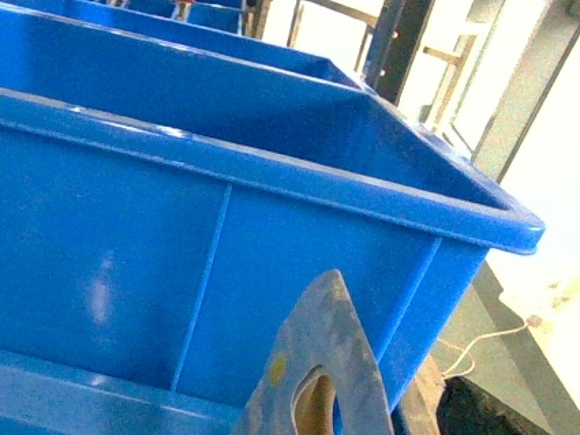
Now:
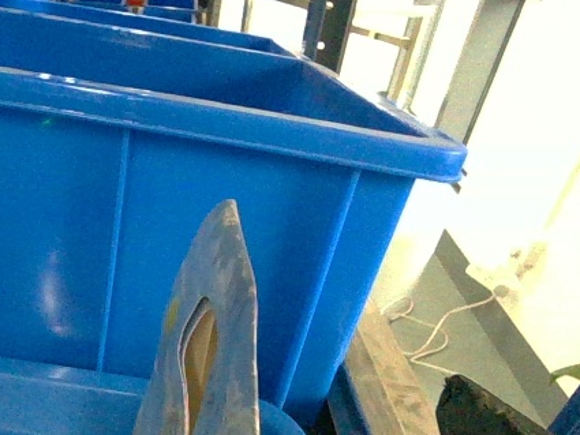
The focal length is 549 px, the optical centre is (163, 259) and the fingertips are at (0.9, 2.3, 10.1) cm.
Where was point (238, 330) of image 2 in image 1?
[368, 412]
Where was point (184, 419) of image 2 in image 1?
out of view
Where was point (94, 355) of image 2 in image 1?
[170, 375]
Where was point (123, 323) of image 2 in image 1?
[202, 348]
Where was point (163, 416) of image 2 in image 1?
out of view
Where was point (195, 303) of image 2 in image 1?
[308, 368]
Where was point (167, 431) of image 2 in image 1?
out of view
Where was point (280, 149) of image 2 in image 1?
[370, 213]
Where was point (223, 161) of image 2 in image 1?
[313, 216]
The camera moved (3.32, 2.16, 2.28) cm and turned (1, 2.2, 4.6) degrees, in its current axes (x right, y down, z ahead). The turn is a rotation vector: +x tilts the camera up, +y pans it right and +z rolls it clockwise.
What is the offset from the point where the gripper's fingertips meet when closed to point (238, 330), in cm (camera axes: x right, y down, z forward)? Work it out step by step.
Match in image 1: (368, 412)
Lens distortion: small
With the camera's turn undone = (368, 412) rotated by (-1, -2.2, -4.6) degrees = (357, 404)
Parallax in x = 357 - 238 = 119 px
Pixels from centre = 357 - 163 = 194 px
Depth = (focal length · move right - pixels from centre · move ahead) / parallax = (549 · 3.32 - 194 · 2.28) / 119 = (1822.68 - 442.32) / 119 = 1380.36 / 119 = 11.6 cm
Right of the camera = (x - centre x) · depth / focal length = (238 - 163) · 11.6 / 549 = 1.6 cm
Down from the camera = (y - centre y) · depth / focal length = (330 - 259) · 11.6 / 549 = 1.5 cm
Offset = (right, down, depth) - fingertips = (1.6, 1.5, 11.6) - (0.9, 2.3, 10.1) = (0.7, -0.8, 1.5) cm
Between the fingers? no
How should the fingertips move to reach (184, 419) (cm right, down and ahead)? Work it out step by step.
Match in image 1: out of view, so can't triangulate
Estimated depth ≈ 12.7 cm
Right of the camera = (x - centre x) · depth / focal length = (184 - 163) · 12.7 / 549 = 0.5 cm
Down from the camera = (y - centre y) · depth / focal length = (419 - 259) · 12.7 / 549 = 3.7 cm
Offset = (right, down, depth) - fingertips = (0.5, 3.7, 12.7) - (0.9, 2.3, 10.1) = (-0.4, 1.4, 2.6) cm
Between the fingers? no
